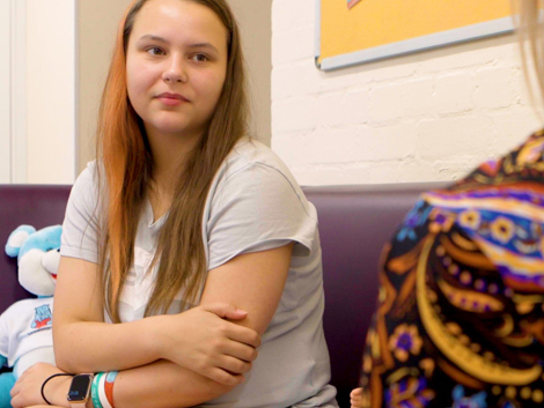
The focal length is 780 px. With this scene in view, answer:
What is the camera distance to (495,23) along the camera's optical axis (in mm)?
1539

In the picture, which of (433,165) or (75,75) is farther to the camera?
(75,75)

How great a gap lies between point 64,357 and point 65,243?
23cm

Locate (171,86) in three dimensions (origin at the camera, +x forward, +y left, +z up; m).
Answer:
(1.33, 0.17, 0.20)

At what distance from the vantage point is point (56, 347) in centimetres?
131

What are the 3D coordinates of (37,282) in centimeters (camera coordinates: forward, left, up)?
(164, 49, -16)

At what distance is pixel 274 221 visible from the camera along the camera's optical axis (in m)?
1.17

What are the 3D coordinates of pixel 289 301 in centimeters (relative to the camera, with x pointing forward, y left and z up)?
(126, -3, -16)

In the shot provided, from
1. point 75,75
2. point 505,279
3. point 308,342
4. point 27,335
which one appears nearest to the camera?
point 505,279

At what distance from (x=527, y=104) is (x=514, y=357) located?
1239 millimetres

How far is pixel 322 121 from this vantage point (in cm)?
211

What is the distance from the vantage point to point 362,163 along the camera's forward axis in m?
1.96

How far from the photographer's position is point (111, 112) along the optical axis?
4.72 feet

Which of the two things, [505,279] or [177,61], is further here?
[177,61]

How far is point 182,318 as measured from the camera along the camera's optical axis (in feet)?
3.68

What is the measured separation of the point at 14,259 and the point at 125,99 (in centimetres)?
50

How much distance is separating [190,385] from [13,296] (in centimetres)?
73

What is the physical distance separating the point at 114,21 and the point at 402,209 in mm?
2518

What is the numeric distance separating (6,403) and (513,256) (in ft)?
4.57

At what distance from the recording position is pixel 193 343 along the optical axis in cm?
110

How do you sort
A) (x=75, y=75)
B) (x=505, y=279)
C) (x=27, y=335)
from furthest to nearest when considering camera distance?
(x=75, y=75), (x=27, y=335), (x=505, y=279)

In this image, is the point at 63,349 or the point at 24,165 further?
the point at 24,165

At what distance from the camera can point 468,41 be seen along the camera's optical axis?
163cm
